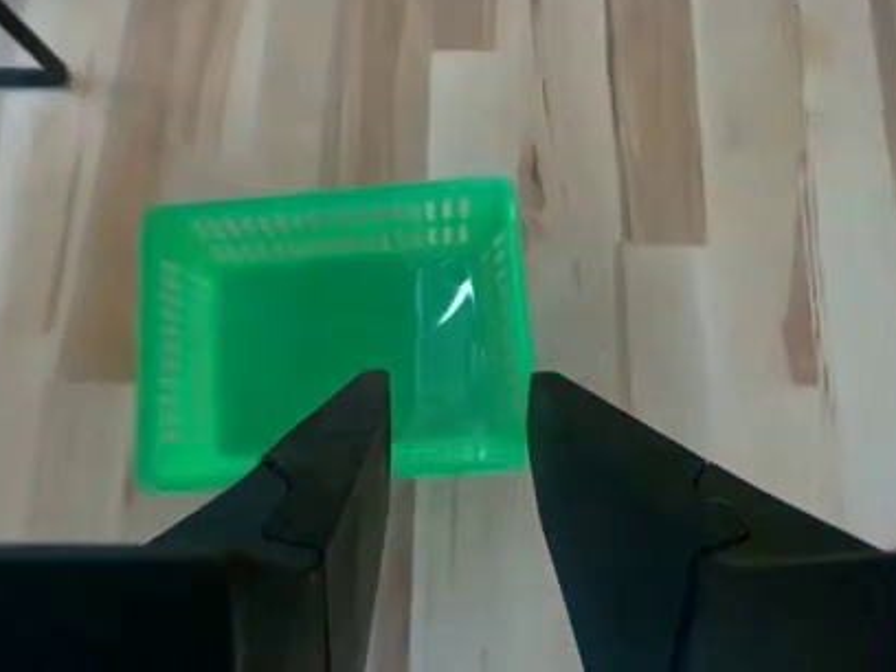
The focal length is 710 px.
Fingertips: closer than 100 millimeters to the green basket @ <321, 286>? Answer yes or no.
No.
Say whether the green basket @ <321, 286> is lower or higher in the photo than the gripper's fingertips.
Higher.
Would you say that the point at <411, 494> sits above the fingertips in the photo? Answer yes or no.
No.
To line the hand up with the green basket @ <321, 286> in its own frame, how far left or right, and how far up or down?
Left: 52 millimeters; down: 63 millimeters.
